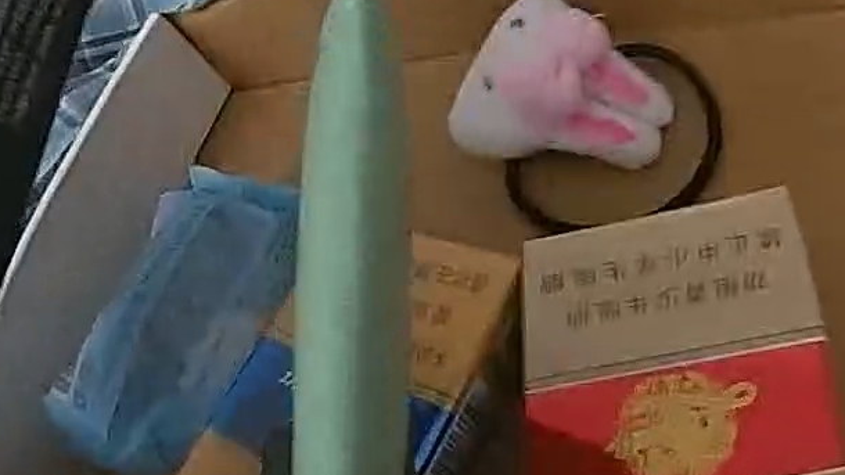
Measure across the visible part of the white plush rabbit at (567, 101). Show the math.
Physical size: about 4.9 cm
Endpoints: (475, 55), (661, 148)
Size in pixels = sqrt((661 - 475)^2 + (148 - 55)^2) = 208 px
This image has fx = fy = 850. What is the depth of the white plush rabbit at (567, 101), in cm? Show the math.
Distance = focal length * physical size / size in pixels = 850 * 4.9 / 208 = 20.0 cm
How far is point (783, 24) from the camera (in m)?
0.19
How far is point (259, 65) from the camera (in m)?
0.27
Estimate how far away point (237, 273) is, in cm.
20.7
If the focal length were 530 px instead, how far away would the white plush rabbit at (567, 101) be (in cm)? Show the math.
Distance = focal length * physical size / size in pixels = 530 * 4.9 / 208 = 12.5 cm
